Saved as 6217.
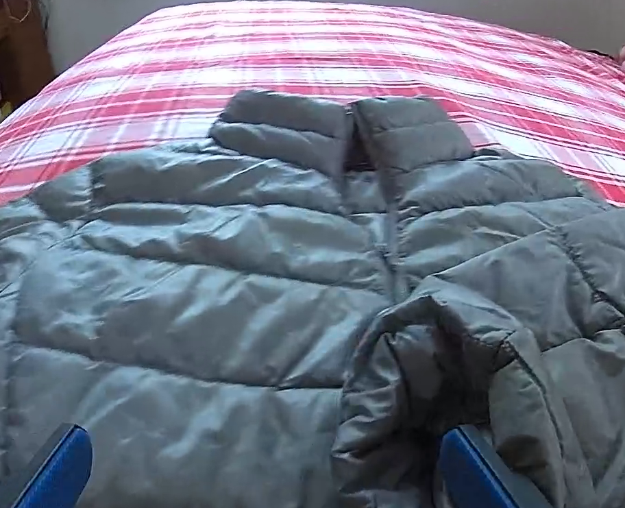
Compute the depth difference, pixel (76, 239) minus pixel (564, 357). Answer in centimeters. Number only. 6.1
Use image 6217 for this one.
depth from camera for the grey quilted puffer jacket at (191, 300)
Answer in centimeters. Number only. 17.7
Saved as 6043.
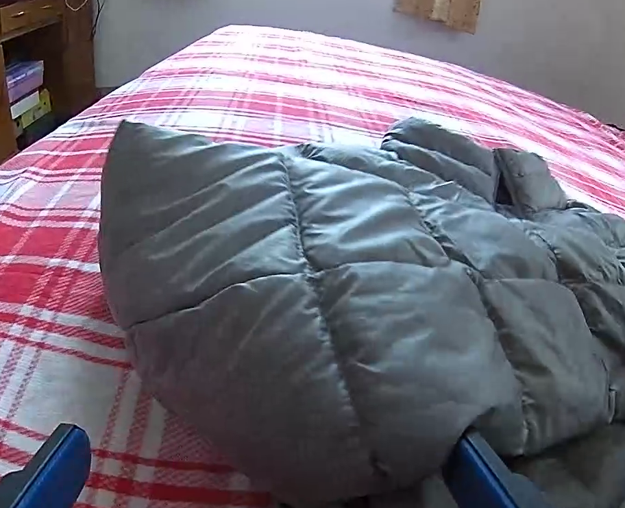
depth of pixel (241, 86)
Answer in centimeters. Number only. 53.8
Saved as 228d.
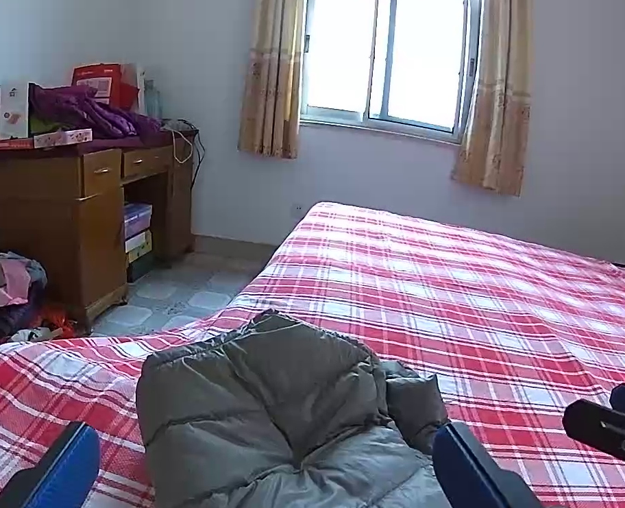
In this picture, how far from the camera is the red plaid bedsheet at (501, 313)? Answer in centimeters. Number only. 71.9
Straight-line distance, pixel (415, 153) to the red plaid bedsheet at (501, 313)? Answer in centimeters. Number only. 168.7
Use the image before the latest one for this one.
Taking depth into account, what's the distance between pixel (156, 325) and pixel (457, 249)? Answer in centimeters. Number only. 11.9
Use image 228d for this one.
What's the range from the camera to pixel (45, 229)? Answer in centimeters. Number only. 139.4
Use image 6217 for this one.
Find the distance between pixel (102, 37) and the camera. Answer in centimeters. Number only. 173.2
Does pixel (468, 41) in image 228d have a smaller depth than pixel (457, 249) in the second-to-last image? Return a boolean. False
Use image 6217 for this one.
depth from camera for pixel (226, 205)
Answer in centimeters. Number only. 24.7
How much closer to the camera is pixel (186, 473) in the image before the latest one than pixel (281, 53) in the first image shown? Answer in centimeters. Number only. 45.7
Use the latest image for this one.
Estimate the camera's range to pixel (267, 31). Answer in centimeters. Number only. 208.0
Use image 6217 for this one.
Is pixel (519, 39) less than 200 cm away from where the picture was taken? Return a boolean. True
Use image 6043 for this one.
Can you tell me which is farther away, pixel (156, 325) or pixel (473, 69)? pixel (473, 69)
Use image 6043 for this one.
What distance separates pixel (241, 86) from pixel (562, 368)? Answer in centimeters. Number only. 51.9
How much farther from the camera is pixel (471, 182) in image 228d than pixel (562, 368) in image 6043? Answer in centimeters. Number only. 204.7
